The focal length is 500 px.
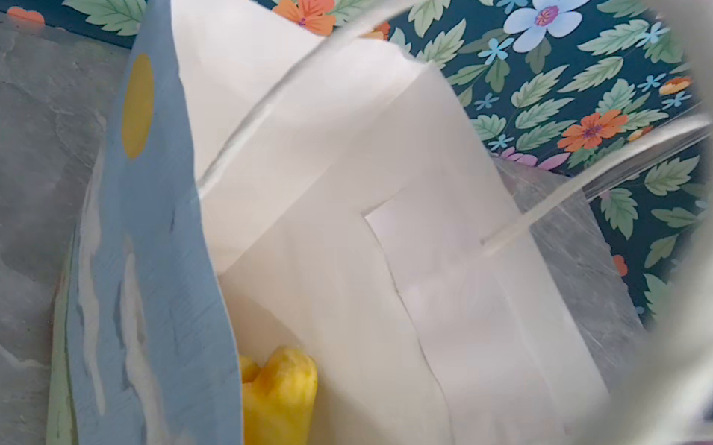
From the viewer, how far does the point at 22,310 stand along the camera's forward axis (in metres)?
0.302

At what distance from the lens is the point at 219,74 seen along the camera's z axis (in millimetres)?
171

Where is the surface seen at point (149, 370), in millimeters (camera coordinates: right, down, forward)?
(-56, 38, 127)

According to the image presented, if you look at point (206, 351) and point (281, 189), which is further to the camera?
point (281, 189)

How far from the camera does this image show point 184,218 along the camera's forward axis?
0.379 ft

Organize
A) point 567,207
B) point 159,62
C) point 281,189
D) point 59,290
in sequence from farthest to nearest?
point 567,207 > point 59,290 > point 281,189 > point 159,62

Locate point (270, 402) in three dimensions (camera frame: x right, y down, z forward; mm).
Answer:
(-42, 80, 234)

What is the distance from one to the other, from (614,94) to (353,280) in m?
0.636

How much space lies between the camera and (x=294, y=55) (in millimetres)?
179

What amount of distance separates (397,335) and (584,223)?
0.687 metres

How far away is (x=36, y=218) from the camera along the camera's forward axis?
0.334m

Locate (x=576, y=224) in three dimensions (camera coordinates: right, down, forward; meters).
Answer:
(0.307, 0.004, 0.817)

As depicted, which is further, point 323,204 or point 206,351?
point 323,204

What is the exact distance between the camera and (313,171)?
9.36 inches

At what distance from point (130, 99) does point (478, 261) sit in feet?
0.435

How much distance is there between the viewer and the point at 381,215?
22.4 centimetres

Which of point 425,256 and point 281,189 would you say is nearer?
point 425,256

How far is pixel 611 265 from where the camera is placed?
0.819 metres

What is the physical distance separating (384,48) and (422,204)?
59mm

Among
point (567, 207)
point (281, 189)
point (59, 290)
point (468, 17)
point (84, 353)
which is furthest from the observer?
point (567, 207)

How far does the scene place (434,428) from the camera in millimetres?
203

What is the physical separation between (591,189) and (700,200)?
0.461 ft

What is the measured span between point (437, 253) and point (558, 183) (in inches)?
27.38
